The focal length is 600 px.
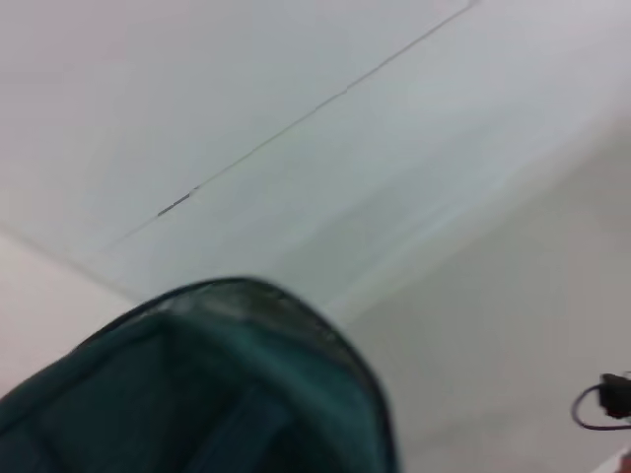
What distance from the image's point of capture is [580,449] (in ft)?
4.72

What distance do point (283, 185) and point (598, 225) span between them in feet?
3.64

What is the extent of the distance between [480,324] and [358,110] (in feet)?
3.21

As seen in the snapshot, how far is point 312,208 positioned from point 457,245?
767mm

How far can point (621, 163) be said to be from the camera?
5.197 feet

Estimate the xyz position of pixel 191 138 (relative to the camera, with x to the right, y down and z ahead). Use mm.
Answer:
(-114, -98, 583)

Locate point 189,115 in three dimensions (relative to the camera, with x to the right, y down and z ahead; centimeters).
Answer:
(-11.0, -11.4, 55.4)

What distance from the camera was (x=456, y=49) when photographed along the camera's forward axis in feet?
2.36

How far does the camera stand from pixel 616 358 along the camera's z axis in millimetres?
1476

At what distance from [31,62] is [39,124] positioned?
6.2cm

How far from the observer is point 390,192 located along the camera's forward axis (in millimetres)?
980

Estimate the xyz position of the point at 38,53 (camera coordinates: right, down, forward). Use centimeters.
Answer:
(-18.5, -12.7, 41.6)

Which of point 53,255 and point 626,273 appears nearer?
point 53,255

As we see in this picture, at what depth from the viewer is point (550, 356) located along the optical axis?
1497mm

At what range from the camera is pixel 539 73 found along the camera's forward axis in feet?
2.99

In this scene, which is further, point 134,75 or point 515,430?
point 515,430

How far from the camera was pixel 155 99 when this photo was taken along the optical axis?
51.2 centimetres

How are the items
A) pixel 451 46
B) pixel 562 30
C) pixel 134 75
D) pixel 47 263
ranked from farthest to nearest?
pixel 562 30, pixel 451 46, pixel 47 263, pixel 134 75

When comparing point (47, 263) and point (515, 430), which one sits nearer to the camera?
point (47, 263)

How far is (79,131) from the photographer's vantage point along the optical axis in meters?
0.50

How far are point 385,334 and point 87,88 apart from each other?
1.20 m

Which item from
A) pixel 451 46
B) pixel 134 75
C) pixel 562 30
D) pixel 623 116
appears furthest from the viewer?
pixel 623 116

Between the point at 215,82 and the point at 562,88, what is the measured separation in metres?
0.70
